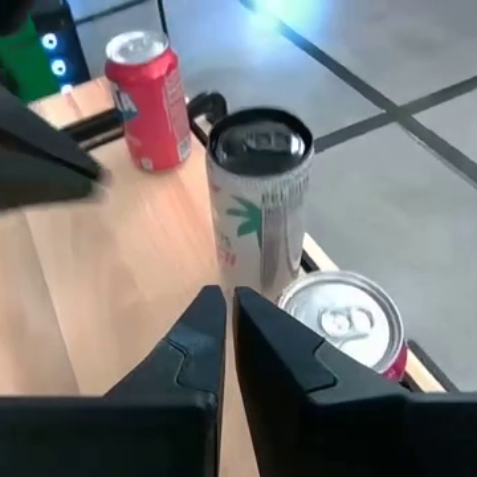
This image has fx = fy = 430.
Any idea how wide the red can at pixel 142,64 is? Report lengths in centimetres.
5.9
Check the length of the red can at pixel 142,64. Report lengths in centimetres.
12.5
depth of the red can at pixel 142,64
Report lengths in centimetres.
35.2
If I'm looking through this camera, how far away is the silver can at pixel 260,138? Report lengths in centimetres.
22.3
